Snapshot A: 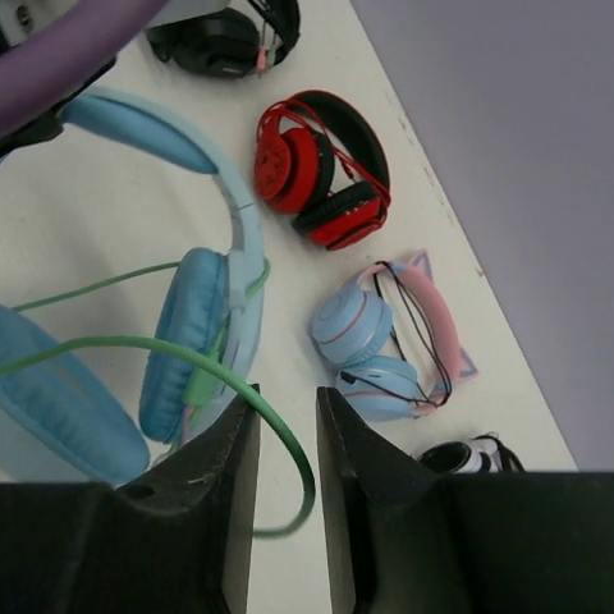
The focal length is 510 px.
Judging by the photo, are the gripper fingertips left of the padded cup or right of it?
right
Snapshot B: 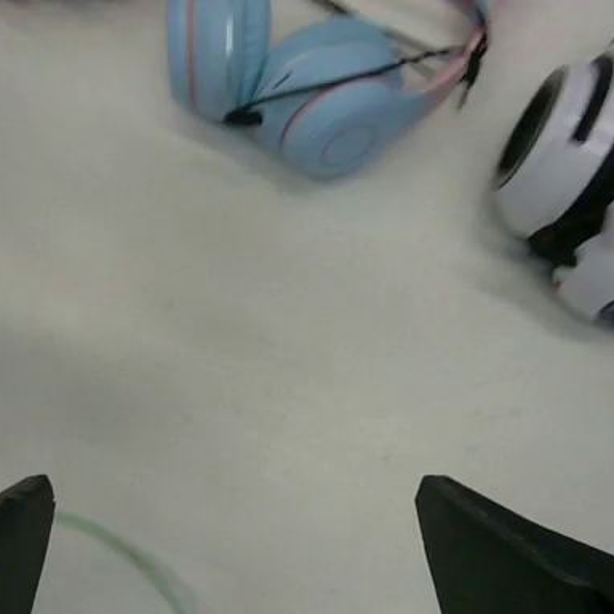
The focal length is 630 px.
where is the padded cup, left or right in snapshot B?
left
